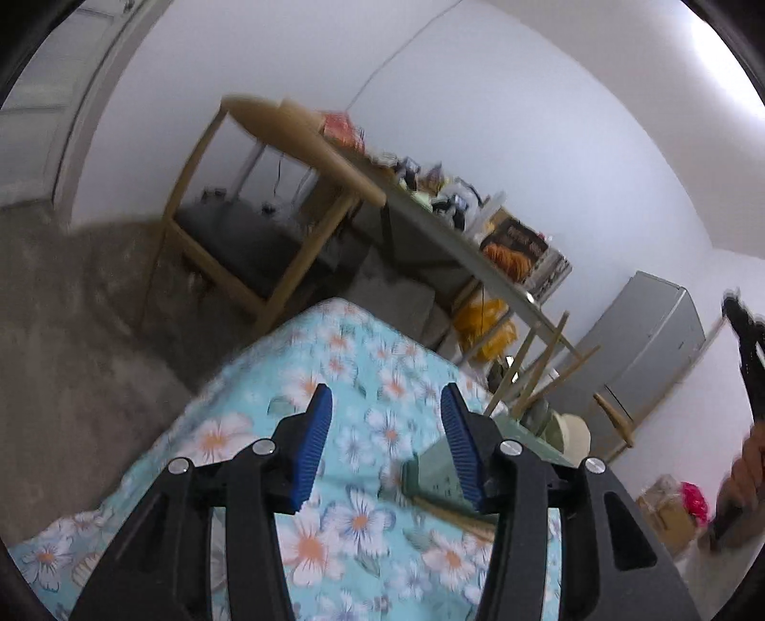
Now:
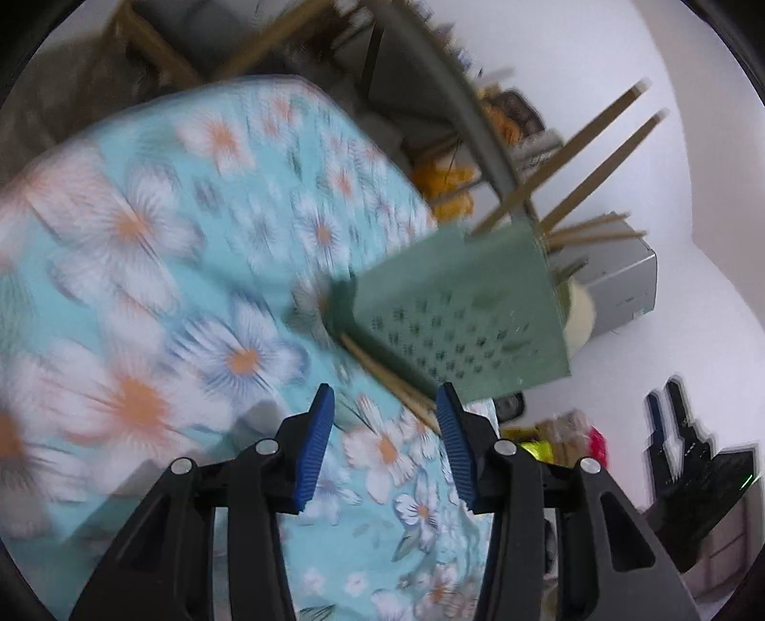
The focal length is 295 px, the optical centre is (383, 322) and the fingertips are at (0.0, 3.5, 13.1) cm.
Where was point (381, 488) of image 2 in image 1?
[451, 582]
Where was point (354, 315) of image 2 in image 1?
[419, 483]
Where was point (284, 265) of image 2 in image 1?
[371, 465]
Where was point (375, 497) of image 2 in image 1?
[446, 587]
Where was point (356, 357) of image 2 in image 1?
[427, 508]
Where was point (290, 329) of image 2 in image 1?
[382, 501]
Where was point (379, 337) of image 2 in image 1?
[439, 493]
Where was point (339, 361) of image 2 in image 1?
[415, 513]
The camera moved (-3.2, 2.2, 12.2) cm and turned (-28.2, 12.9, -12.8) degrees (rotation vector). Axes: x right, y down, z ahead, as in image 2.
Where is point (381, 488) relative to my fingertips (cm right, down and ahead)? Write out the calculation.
Same point in image 1: (451, 582)
Lens distortion: too large to triangulate
Depth ≈ 16.3 cm
Right of the camera ≈ -0.1 cm
Down from the camera ≈ 10.4 cm
Offset = (right, down, depth) - fingertips = (-0.1, 10.4, 16.3) - (0.0, 3.5, 13.1) = (-0.1, 6.9, 3.2) cm
Is that point where the fingertips would close? no
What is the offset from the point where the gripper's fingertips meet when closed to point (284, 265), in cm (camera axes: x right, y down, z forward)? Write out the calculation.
Same point in image 1: (371, 465)
Lens distortion: too large to triangulate
Depth ≈ 16.7 cm
Right of the camera ≈ -5.9 cm
Down from the camera ≈ -3.4 cm
Offset = (right, down, depth) - fingertips = (-5.9, -3.4, 16.7) - (0.0, 3.5, 13.1) = (-5.9, -6.9, 3.6) cm
Is that point where the fingertips would close? no
